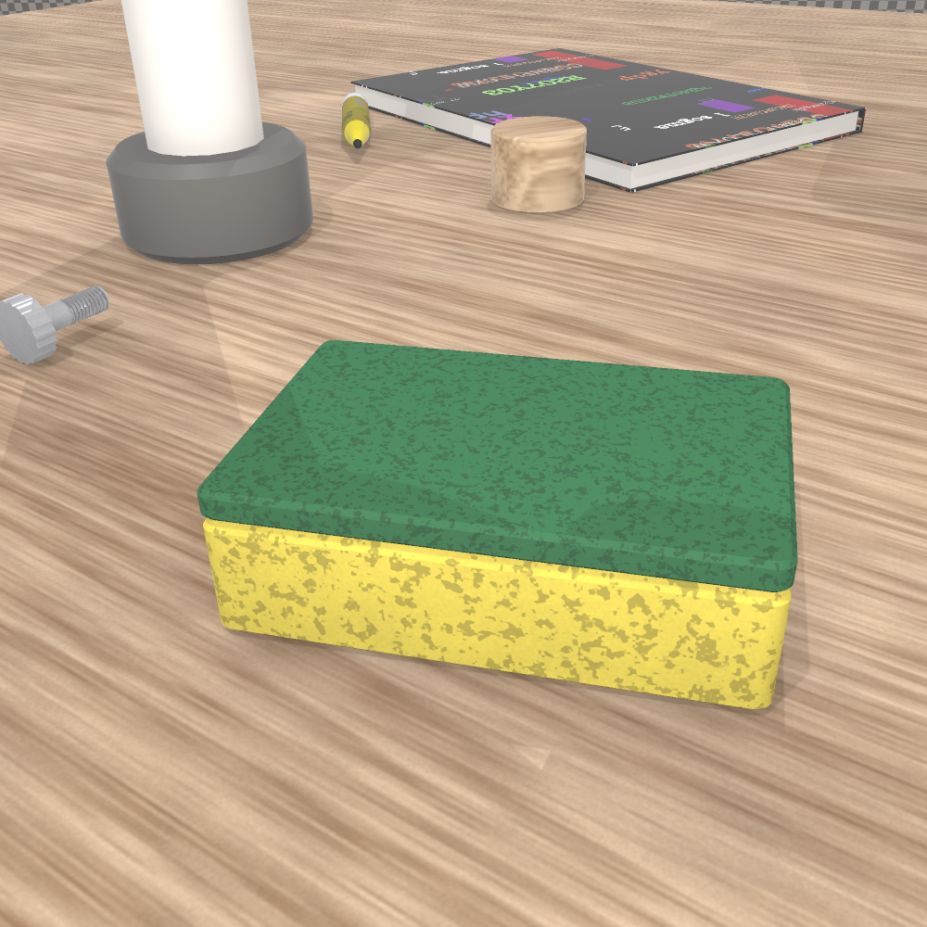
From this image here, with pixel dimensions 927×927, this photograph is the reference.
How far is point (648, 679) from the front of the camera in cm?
17.2

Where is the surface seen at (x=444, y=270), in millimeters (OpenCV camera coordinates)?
(-7, -66, 351)

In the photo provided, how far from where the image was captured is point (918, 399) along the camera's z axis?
0.867 feet

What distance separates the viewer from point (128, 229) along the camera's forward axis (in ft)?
1.190

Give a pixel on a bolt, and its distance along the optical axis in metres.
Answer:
[40,323], 0.285 metres

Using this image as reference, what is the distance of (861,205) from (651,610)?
0.295m

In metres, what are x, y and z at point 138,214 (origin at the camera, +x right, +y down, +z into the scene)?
(-0.112, -0.086, 0.354)

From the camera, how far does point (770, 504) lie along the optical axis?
16.8cm

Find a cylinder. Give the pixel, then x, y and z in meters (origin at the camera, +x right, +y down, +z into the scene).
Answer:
(538,164), at (0.028, -0.114, 0.390)

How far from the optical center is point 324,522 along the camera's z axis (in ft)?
0.562

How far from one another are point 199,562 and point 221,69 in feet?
0.663

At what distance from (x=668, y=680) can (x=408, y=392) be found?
7.6 cm

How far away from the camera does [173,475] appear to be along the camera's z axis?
0.241 metres

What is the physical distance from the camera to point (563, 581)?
16.6 centimetres

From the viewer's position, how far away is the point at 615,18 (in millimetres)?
824

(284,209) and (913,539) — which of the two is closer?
(913,539)

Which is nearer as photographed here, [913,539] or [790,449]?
[790,449]

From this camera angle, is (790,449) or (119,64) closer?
(790,449)

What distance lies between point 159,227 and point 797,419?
22.2 centimetres
